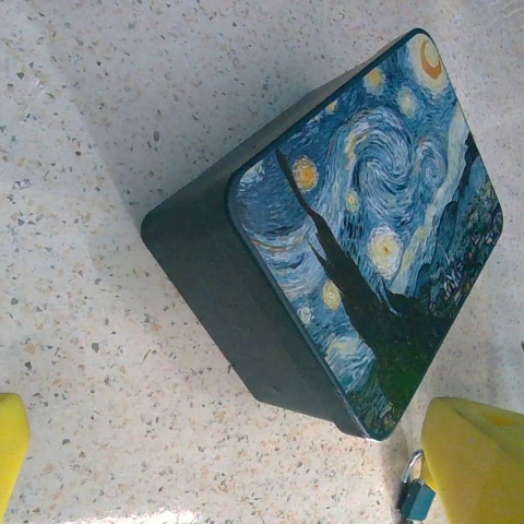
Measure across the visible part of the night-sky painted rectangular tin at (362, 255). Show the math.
Actual size ~ 18.2 cm
Opposite edges: (223, 354), (485, 168)
Size in the image = sqrt((485 - 223)**2 + (354 - 168)**2) = 321 px
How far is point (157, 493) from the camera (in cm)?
19.7
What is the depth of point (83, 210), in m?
0.188
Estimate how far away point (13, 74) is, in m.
0.176
